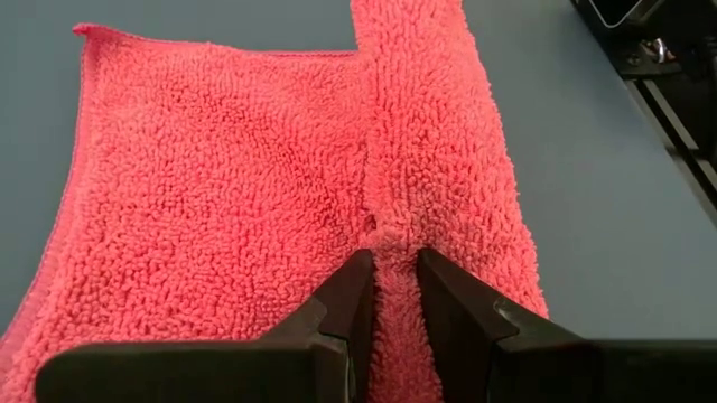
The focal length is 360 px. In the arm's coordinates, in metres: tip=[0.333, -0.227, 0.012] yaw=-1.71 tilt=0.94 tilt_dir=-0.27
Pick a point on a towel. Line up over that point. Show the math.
Towel: at (391, 228)
Spot straight below the gripper: (395, 267)
Offset right in the picture: about -0.003 m
Offset up in the picture: about 0.009 m
Picture right, in the arm's axes = (cos(yaw), sin(yaw)) = (cos(-1.71), sin(-1.71)) = (-0.139, -0.990)
Picture up, in the arm's axes = (-sin(yaw), cos(yaw)) = (0.990, -0.139)
Move = offset right * picture right + offset up * picture up = -0.003 * (-0.139, -0.990) + 0.009 * (0.990, -0.139) = (0.009, 0.002) m
Target = tip + move = (0.333, -0.227) + (0.009, 0.002) = (0.342, -0.225) m
Distance to move = sqrt(0.009^2 + 0.002^2) = 0.009 m
Lined up already (within 0.02 m)? 0.009 < 0.02, so yes
